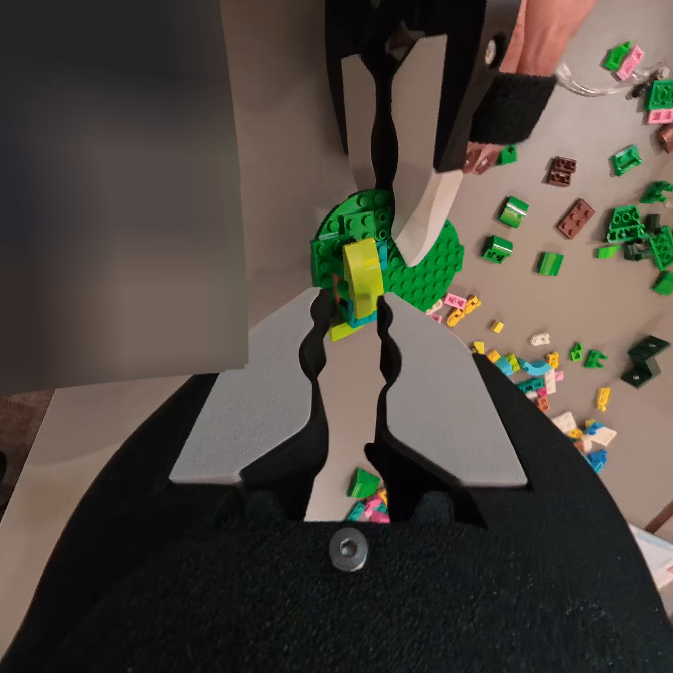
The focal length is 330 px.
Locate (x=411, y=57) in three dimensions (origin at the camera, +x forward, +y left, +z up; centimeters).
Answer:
(11.0, -2.7, 9.8)

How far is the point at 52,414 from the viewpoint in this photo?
24.8 centimetres

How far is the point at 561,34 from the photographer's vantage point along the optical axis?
10.4cm

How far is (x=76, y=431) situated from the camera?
0.26 metres

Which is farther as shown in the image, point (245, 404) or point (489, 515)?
point (245, 404)

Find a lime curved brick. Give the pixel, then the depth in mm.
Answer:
(361, 272), 143 mm

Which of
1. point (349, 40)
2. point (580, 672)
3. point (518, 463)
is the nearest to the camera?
point (580, 672)

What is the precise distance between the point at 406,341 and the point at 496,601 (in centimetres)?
6.2

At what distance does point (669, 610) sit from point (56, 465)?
0.73 metres

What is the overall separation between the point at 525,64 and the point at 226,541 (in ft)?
0.53

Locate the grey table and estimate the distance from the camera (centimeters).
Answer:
[513,310], 25.2 centimeters

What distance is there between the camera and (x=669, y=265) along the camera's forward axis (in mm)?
249

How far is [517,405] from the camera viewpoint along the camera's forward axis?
77 mm

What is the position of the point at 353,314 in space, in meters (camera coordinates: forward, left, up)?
(0.153, -0.009, 0.011)

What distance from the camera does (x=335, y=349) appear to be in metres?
0.25

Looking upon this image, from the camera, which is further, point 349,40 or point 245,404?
point 349,40

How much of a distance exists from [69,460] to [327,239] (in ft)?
0.87

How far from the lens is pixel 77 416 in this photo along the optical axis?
0.25 metres

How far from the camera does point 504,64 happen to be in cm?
10.8

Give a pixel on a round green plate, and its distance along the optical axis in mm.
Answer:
(427, 272), 186 mm
